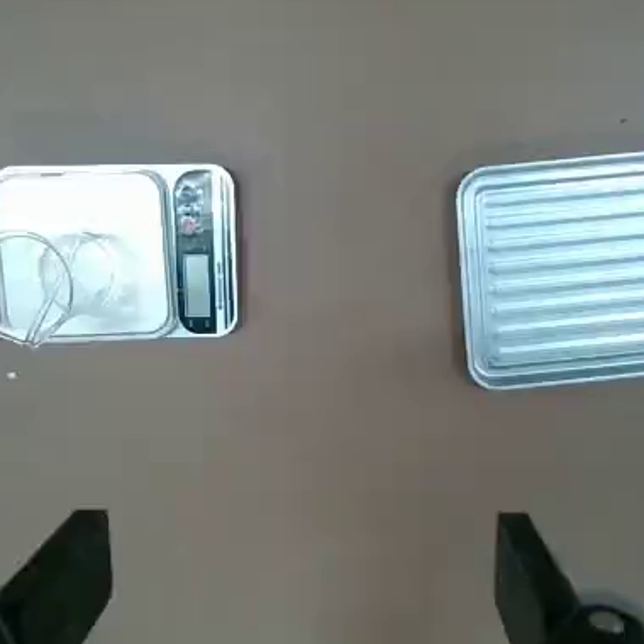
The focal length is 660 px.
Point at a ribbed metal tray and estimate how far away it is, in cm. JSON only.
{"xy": [604, 265], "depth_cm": 58.7}
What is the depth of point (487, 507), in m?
0.621
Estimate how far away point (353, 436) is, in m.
0.608
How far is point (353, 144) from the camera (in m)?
0.569
